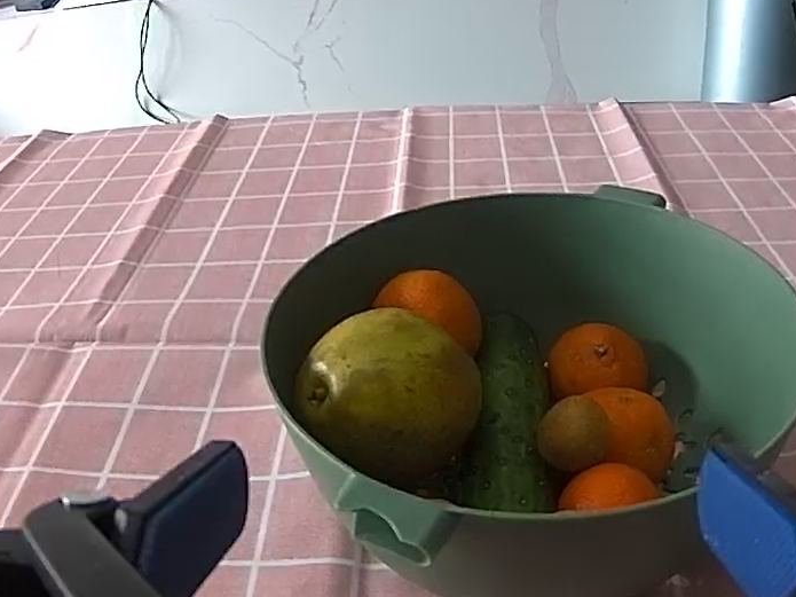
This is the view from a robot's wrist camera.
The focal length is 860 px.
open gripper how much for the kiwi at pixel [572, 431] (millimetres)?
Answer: 26 millimetres
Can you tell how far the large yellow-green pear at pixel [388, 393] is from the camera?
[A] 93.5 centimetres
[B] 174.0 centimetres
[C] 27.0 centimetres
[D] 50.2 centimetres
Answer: C
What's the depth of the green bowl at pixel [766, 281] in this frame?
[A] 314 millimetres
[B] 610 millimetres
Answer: A
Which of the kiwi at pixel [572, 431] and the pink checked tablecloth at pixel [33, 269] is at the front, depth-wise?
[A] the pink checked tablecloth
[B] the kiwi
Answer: B
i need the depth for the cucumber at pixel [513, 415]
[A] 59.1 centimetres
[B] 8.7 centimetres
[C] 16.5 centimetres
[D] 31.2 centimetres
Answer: D
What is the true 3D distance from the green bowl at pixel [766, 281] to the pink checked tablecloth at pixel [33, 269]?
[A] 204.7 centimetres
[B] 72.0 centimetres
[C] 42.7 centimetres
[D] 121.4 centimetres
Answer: C
